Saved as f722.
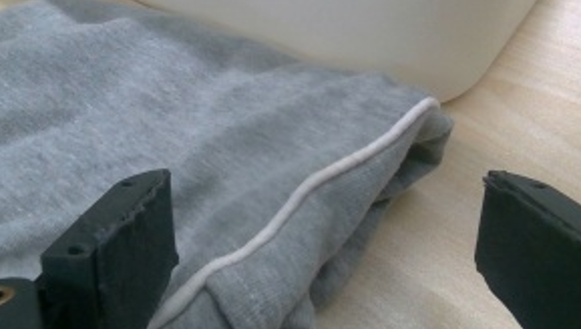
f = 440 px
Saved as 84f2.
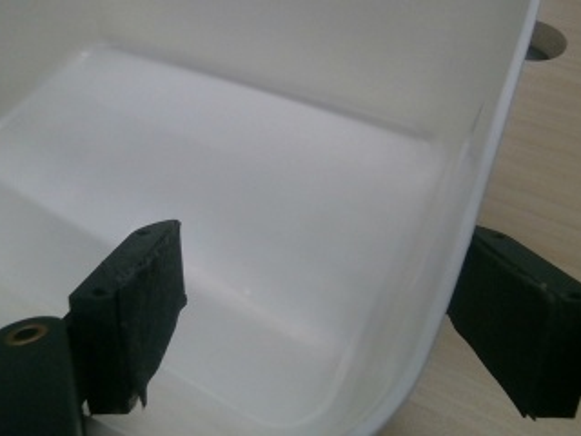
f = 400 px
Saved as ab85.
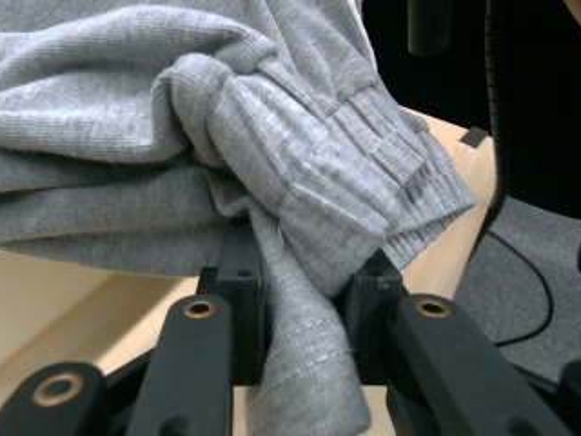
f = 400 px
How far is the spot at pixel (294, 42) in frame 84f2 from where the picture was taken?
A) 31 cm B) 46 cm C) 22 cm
C
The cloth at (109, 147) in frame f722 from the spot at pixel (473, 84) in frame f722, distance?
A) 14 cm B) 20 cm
A
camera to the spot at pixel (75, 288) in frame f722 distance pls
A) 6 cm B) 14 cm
A
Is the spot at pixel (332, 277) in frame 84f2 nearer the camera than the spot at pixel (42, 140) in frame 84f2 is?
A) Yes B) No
A
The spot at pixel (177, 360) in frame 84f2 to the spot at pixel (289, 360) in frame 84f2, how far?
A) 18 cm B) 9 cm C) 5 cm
C
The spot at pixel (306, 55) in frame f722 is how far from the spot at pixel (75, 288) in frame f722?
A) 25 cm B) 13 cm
B
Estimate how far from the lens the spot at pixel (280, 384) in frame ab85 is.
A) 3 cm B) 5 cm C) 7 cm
C
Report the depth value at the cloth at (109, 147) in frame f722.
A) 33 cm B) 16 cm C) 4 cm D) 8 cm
B
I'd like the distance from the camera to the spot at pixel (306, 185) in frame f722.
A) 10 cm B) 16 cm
A
